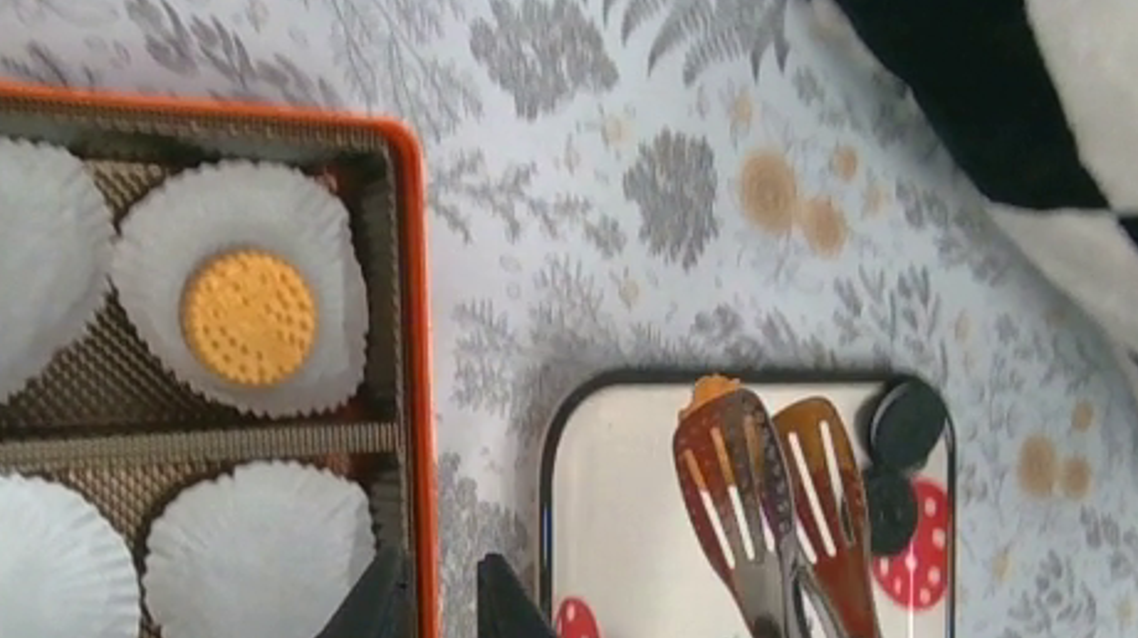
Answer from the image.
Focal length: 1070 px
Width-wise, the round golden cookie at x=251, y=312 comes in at 4.8cm.
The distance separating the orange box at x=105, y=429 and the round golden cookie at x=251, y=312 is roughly 6.4cm.
